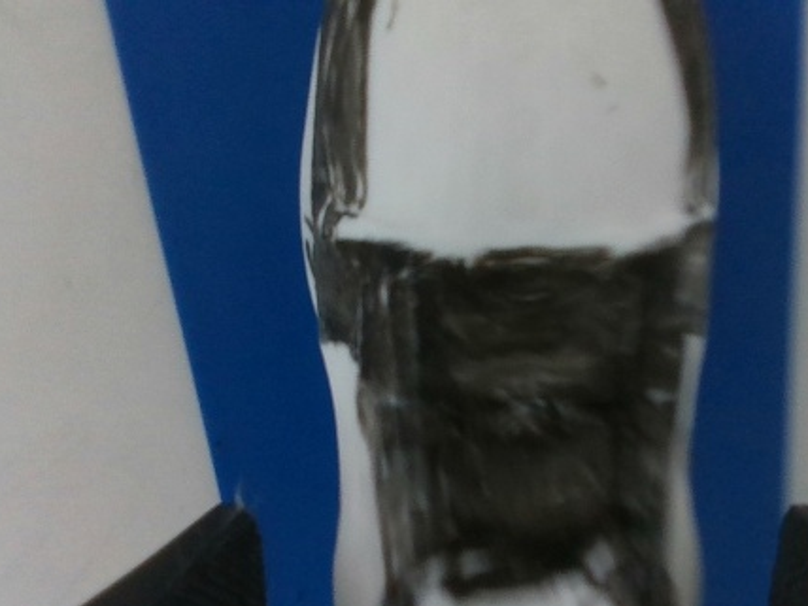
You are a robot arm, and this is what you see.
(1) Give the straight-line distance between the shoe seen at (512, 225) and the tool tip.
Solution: roughly 0.049 m
